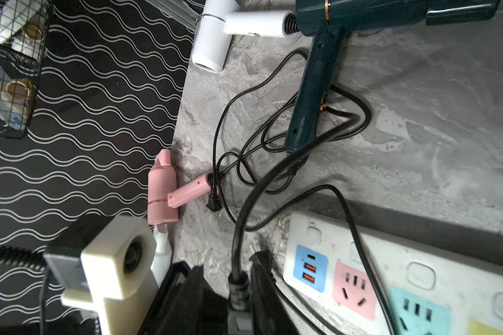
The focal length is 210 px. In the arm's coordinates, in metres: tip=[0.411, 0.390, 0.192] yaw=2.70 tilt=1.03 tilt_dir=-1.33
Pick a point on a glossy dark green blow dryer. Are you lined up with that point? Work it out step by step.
Glossy dark green blow dryer: at (358, 4)
Going straight down, the gripper lands at: (349, 249)
Gap right in the picture ≈ 0.044 m
Gap up in the picture ≈ 0.221 m
Picture right, in the arm's axes = (cos(yaw), sin(yaw)) = (cos(2.70), sin(2.70)) = (-0.904, 0.427)
Picture up, in the arm's axes = (-sin(yaw), cos(yaw)) = (-0.427, -0.904)
Move = gap right × picture right + gap up × picture up = 0.044 × (-0.904, 0.427) + 0.221 × (-0.427, -0.904) = (-0.134, -0.181) m
New position = tip + move = (0.411, 0.390) + (-0.134, -0.181) = (0.277, 0.209) m
Distance to move = √((-0.134)² + (-0.181)²) = 0.225 m
Lined up (within 0.02 m)? 0.225 ≥ 0.02, so no
